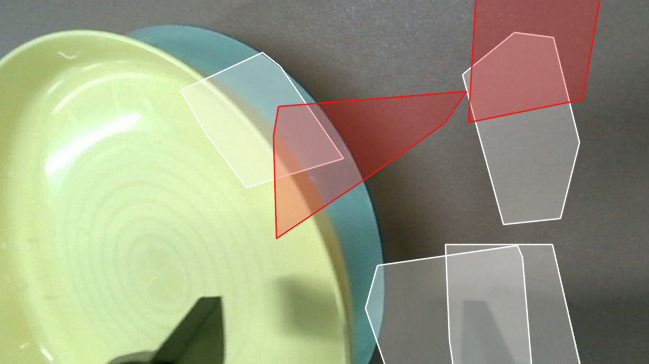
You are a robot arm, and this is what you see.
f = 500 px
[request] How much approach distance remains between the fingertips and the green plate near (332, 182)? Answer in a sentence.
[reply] Only counting the approach direction, the green plate near (332, 182) is forward of the fingertip plane by 15 millimetres.
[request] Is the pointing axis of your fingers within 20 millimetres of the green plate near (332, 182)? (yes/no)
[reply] no
